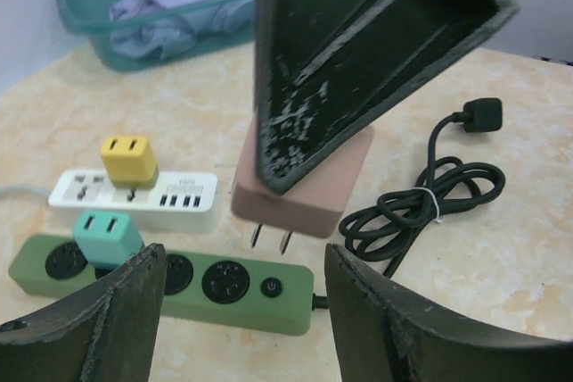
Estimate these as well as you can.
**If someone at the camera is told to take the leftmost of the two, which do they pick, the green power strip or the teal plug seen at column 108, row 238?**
the teal plug

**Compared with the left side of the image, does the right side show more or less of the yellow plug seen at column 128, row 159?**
less

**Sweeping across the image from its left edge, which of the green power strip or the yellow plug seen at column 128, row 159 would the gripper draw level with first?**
the yellow plug

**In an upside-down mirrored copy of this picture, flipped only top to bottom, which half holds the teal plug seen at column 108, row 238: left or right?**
left

